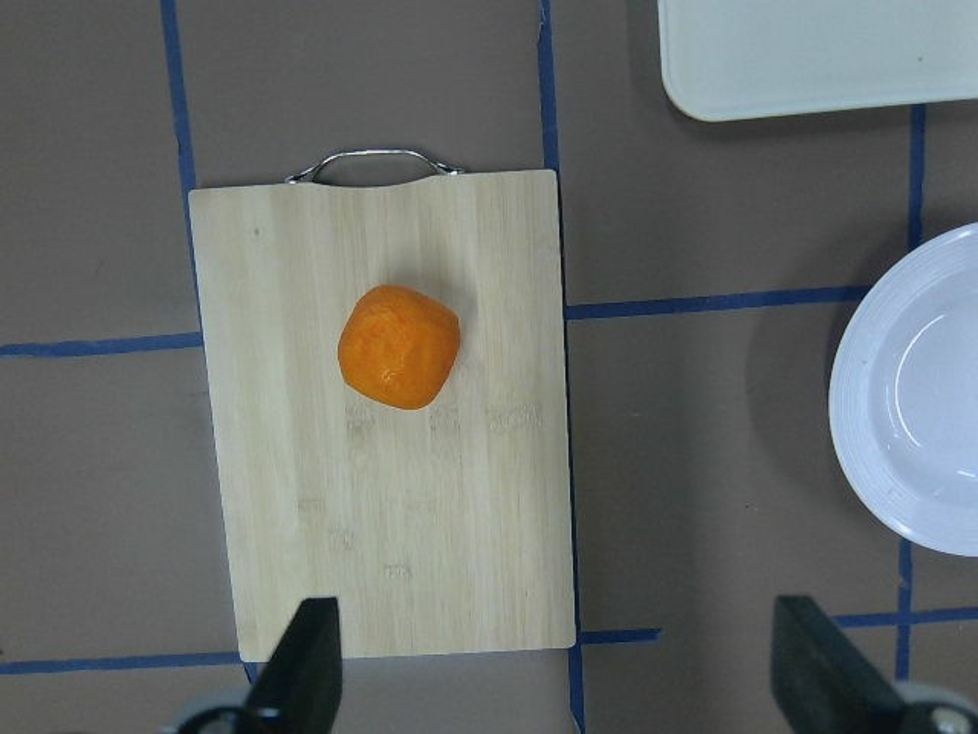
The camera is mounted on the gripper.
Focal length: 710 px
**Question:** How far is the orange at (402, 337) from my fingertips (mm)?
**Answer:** Estimated at 266mm.

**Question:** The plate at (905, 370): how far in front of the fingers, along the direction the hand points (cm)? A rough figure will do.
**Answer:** Estimated 32cm.

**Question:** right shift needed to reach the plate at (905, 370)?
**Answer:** yes

